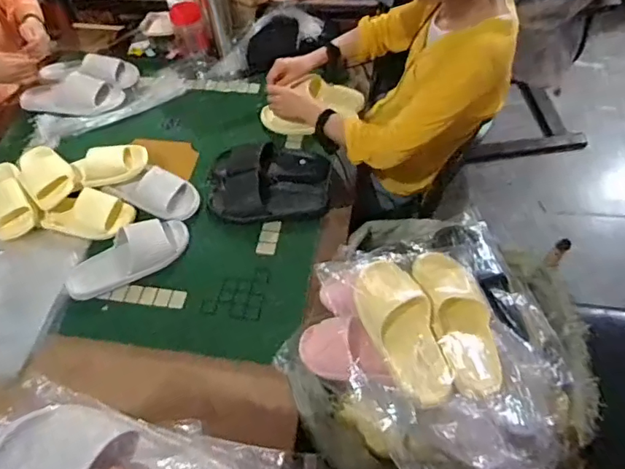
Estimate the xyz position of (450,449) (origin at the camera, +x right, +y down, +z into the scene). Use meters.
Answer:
(0.206, 0.323, 0.769)

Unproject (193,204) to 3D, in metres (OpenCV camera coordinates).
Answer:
(-0.271, -0.068, 1.130)

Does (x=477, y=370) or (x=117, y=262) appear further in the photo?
(x=117, y=262)

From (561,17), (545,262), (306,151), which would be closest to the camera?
(545,262)

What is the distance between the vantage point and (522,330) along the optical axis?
951mm

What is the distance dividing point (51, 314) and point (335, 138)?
722 millimetres

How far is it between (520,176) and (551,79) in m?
0.384

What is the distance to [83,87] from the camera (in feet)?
4.496

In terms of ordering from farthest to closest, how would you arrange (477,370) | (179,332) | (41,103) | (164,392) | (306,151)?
(41,103)
(306,151)
(179,332)
(164,392)
(477,370)

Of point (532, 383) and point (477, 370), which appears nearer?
point (477, 370)

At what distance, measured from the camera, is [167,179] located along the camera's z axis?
44.96 inches

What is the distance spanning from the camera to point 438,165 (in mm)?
1268

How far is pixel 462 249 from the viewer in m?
0.967

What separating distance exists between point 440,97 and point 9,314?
38.69 inches

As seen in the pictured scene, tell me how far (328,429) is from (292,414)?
0.066m

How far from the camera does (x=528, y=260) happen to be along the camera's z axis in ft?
3.617

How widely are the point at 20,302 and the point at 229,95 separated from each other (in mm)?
769

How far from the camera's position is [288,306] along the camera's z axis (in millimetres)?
1001

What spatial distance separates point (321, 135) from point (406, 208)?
31.9 centimetres

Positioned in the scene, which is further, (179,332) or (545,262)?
(545,262)

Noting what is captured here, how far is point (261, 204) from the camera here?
1.115 meters

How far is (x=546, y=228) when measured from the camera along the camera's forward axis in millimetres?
1956

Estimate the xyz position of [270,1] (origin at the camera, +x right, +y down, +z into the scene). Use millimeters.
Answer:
(-127, -690, 1484)
